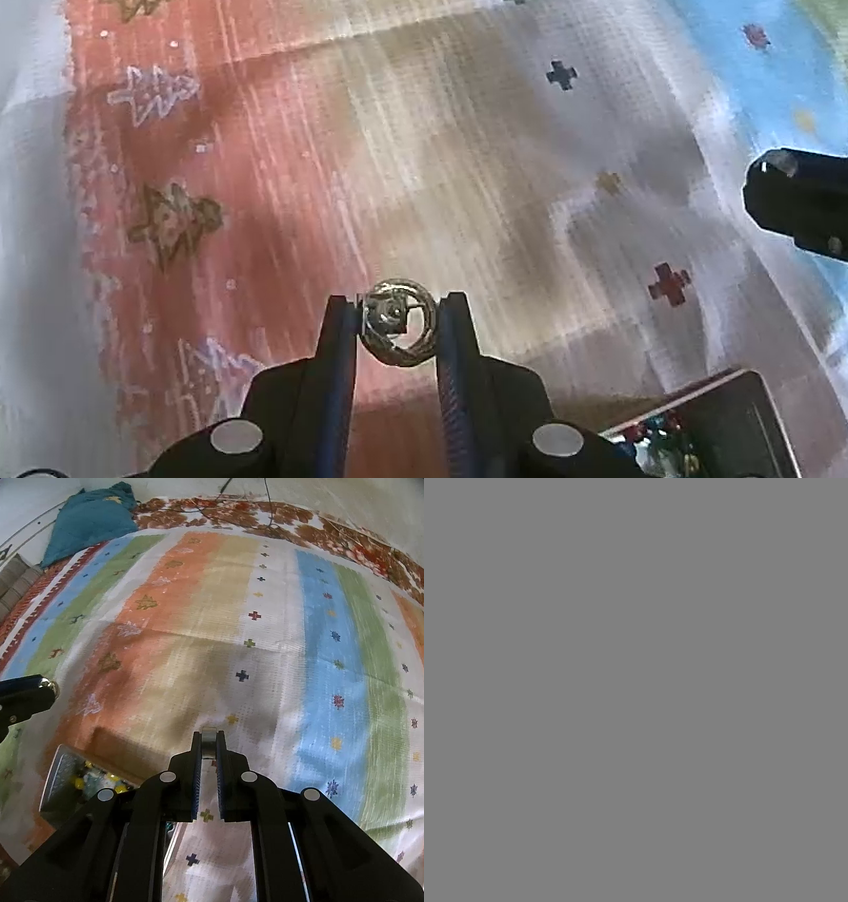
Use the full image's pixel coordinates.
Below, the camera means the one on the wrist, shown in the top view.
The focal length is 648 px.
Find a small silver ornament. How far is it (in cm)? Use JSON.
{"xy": [402, 320], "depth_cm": 12.3}
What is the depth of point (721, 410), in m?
0.19
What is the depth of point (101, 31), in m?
0.30
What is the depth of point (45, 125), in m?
0.27
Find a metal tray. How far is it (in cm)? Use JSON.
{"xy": [768, 420], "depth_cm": 17.5}
